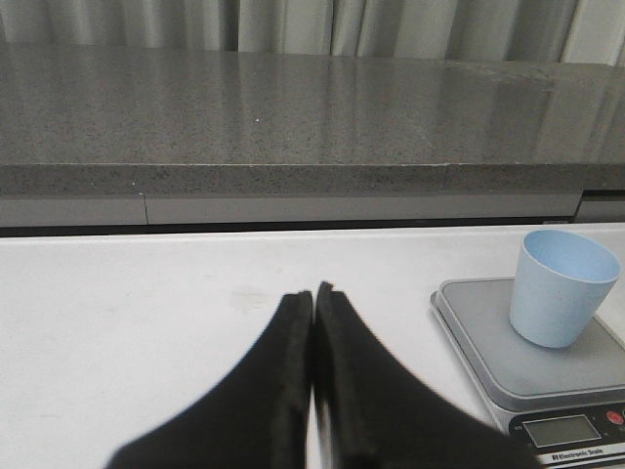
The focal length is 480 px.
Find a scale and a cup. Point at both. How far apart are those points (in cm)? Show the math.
Scale: pixel (557, 400), depth ≈ 37.2 cm
Cup: pixel (550, 318), depth ≈ 39.1 cm
Offset across the image ≈ 5.9 cm
Depth offset = 39.1 - 37.2 = 1.9 cm
Total distance = √(offset across the image² + depth offset²) = √(5.9² + 1.9²) = 6.2 cm
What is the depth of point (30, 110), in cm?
67.2
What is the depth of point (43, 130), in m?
0.614
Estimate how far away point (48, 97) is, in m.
0.724
